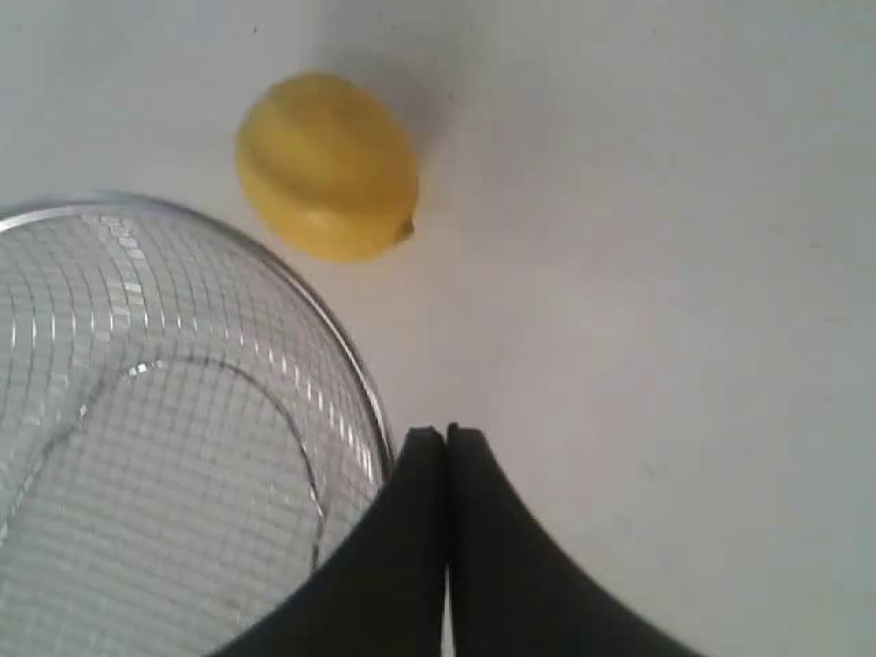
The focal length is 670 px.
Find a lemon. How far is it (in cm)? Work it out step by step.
Location: (326, 164)
Edges: (259, 98), (401, 240)
Size in the image = sqrt((401 - 259)**2 + (240 - 98)**2) = 201 px
Physical size ~ 6.3 cm
Depth = focal length * physical size / size in the image = 670 * 6.3 / 201 = 21.0 cm
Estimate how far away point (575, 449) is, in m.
0.244
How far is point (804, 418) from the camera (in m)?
0.235
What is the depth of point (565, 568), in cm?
7.5
